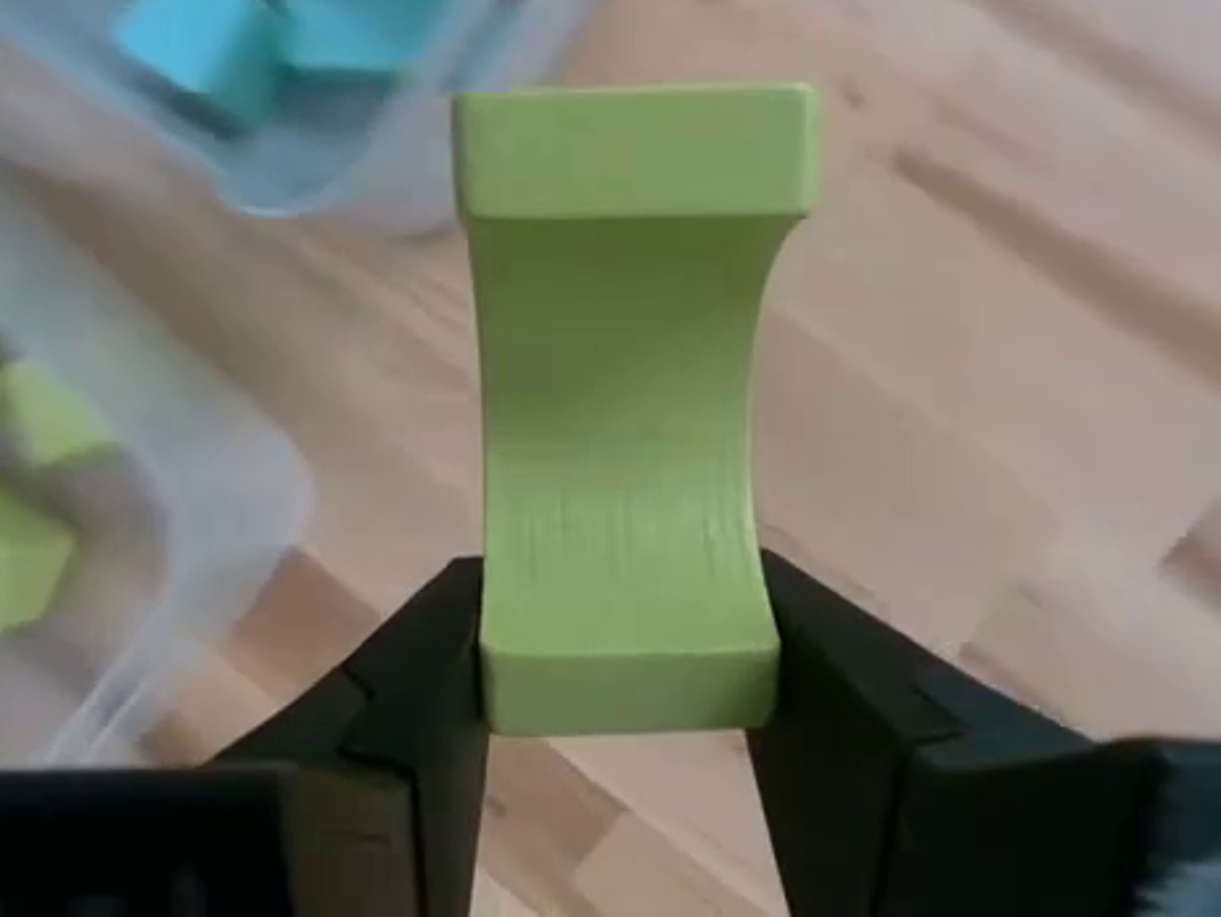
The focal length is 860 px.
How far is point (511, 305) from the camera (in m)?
0.09
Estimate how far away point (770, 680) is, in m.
0.08
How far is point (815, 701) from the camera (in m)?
0.08
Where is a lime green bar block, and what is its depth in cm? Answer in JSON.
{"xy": [635, 191], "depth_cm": 7.2}
